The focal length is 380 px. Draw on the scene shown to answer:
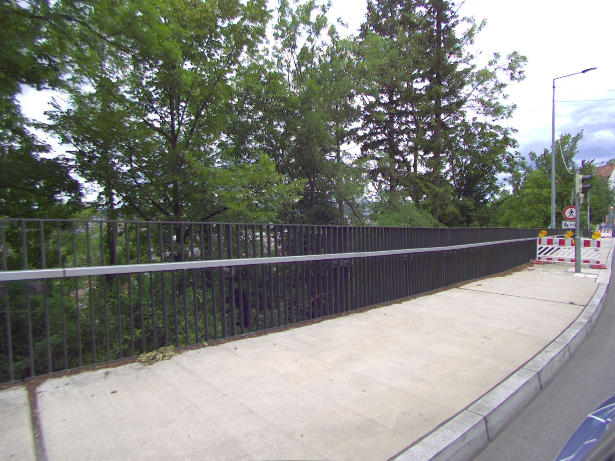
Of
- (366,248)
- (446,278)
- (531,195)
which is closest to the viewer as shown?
(366,248)

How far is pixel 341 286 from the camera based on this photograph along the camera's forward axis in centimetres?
1330

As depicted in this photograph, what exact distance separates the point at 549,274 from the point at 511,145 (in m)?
10.1

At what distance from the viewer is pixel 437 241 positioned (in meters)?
8.23

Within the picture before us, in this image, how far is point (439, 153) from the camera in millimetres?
16831

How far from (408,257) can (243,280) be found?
10162 millimetres

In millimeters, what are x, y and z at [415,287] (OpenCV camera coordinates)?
(2084, 1068, 7464)

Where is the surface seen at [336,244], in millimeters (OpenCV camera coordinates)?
(423, 204, 5675)

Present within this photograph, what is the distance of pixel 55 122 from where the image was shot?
8879 millimetres

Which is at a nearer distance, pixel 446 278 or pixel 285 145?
pixel 446 278

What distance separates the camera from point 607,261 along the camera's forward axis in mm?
15192

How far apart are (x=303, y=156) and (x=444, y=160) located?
5.95m

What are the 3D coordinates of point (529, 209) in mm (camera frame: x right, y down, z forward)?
(19008, -1757, 33322)

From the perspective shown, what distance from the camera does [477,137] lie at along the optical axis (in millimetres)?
21108

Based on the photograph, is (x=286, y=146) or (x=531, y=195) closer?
(x=286, y=146)

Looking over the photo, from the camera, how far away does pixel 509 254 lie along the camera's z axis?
13079 millimetres

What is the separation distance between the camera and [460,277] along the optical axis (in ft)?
30.2

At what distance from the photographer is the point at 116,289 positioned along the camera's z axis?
6920mm

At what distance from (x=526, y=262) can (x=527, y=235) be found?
121 cm

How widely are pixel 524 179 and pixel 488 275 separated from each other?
27082 millimetres

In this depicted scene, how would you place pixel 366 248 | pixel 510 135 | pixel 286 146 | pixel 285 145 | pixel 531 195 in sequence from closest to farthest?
pixel 366 248, pixel 285 145, pixel 286 146, pixel 510 135, pixel 531 195

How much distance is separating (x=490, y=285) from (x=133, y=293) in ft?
25.3

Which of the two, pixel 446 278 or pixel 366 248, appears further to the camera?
pixel 446 278
